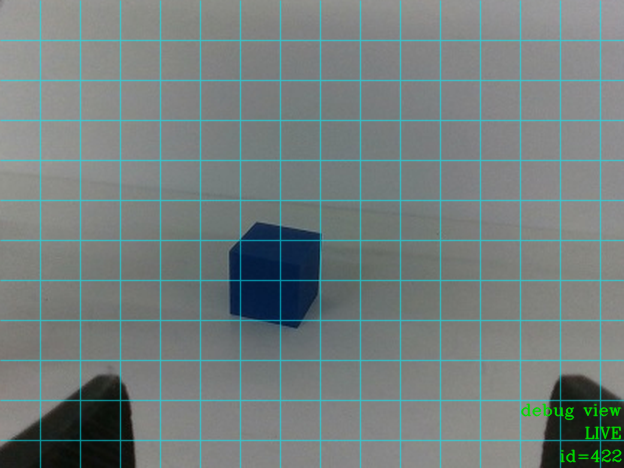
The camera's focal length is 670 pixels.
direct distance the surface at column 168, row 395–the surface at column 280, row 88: 12.5 inches
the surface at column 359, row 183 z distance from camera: 25.0 inches
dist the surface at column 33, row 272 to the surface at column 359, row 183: 11.6 inches
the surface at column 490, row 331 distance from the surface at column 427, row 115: 8.5 inches
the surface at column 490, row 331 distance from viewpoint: 18.5 inches
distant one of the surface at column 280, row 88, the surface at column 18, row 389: the surface at column 280, row 88
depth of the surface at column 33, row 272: 20.1 inches
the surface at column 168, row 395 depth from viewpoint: 15.3 inches
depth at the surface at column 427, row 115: 23.6 inches
